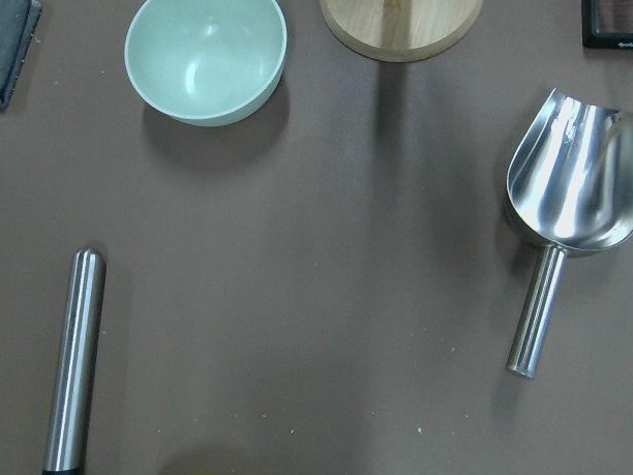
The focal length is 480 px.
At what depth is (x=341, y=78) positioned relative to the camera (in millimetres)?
429

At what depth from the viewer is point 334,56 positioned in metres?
0.43

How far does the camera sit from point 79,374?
38.0cm

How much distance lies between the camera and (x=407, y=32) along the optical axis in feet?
1.37

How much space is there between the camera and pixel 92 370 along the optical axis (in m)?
0.39

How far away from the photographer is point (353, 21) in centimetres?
42.5

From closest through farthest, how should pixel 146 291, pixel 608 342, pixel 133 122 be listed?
pixel 608 342 < pixel 146 291 < pixel 133 122

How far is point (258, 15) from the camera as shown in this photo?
16.09 inches

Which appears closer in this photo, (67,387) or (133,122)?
(67,387)

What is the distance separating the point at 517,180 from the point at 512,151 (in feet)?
0.17

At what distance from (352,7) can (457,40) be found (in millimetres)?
99

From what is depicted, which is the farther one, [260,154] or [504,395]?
[260,154]

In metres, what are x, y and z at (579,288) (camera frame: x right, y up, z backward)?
(0.204, -0.039, -0.369)

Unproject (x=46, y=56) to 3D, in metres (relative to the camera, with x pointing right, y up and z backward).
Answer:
(-0.264, 0.177, -0.467)

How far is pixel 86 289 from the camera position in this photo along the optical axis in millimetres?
394

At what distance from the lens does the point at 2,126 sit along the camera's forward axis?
0.46 metres

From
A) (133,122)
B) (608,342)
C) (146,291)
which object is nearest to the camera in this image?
(608,342)

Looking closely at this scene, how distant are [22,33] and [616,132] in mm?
541

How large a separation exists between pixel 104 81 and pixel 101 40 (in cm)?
4.5

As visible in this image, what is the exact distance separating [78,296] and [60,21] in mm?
281

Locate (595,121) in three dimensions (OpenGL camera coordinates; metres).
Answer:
(0.224, 0.093, -0.380)

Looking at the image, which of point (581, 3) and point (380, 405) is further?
point (581, 3)

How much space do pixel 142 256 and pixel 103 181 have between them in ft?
0.26
